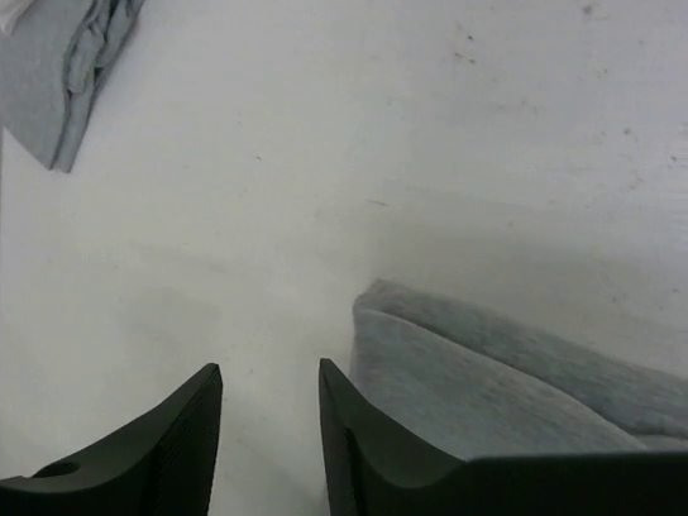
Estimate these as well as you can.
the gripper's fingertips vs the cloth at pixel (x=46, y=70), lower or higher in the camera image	lower
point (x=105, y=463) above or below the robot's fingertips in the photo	below
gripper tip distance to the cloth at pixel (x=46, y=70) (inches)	11.9
